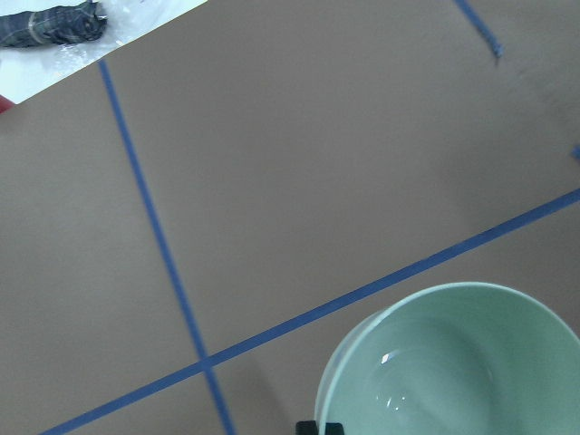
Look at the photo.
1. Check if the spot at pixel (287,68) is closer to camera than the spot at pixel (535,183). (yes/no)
no
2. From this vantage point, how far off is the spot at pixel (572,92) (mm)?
~388 millimeters
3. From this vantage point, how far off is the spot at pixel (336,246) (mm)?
~407 millimeters
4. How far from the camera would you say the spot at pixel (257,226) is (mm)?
~432 millimeters
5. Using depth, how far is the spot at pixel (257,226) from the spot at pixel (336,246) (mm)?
~84 millimeters
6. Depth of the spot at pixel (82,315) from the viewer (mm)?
~455 millimeters
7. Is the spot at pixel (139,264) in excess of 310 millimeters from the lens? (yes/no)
yes
